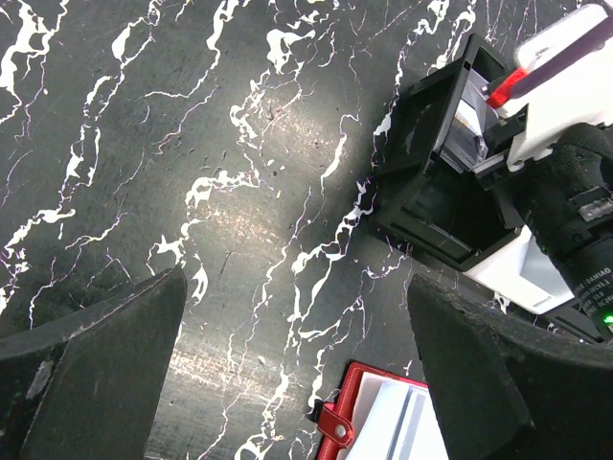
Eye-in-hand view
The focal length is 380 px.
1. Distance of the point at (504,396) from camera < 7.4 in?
yes
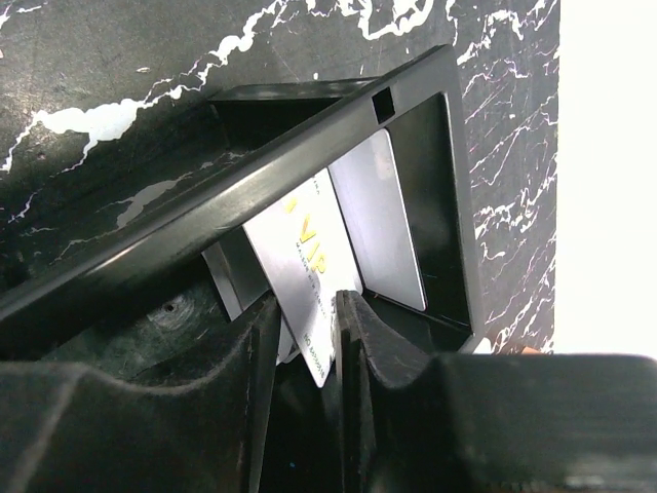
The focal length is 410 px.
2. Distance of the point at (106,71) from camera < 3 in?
no
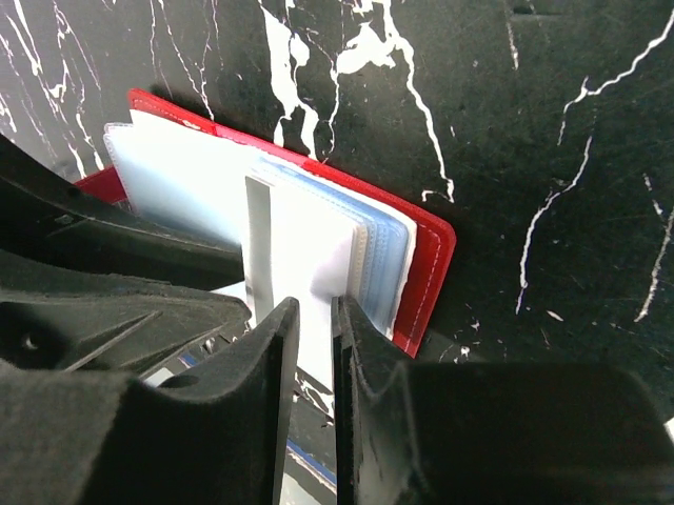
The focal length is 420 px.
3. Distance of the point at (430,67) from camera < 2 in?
no
